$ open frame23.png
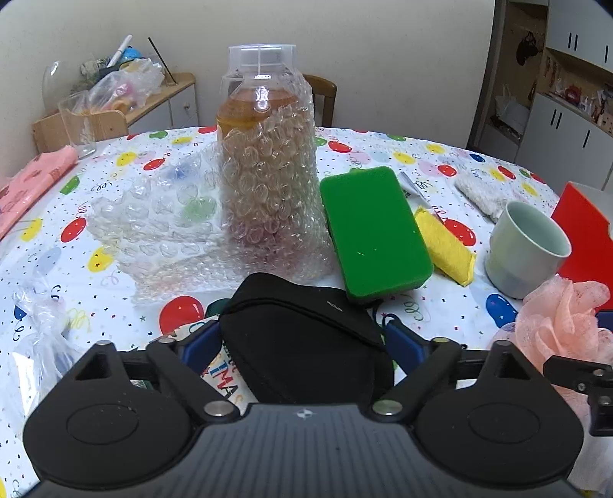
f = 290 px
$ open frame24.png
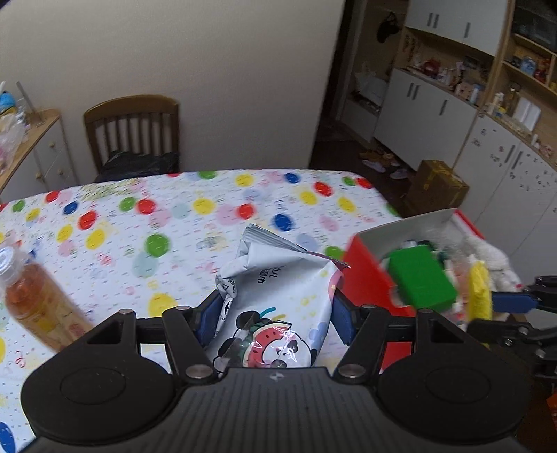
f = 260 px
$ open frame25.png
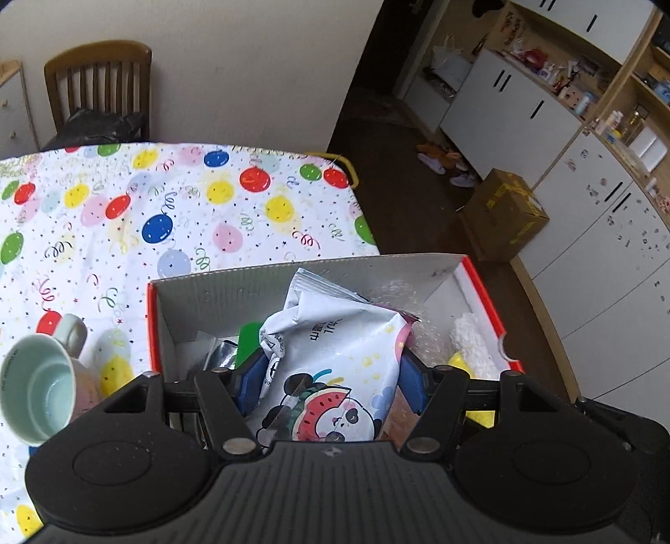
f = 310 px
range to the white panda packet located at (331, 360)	13.5 centimetres.
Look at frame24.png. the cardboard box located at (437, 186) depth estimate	157.5 centimetres.
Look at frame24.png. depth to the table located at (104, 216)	41.7 centimetres.
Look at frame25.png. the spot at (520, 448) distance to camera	5.1 centimetres.
